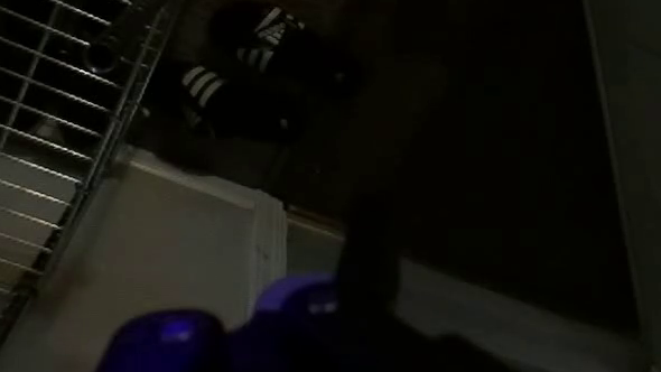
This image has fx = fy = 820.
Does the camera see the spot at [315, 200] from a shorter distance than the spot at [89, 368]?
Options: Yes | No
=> No
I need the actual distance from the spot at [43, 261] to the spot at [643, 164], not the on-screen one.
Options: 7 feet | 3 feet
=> 3 feet
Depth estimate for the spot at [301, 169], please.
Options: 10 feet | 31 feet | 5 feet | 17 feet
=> 5 feet
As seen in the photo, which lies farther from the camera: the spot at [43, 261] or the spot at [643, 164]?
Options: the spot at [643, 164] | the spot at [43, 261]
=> the spot at [643, 164]
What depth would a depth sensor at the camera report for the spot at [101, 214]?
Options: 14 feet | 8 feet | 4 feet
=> 4 feet
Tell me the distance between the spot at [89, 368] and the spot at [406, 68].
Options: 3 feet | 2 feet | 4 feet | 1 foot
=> 3 feet
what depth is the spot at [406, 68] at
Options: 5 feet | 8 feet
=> 5 feet
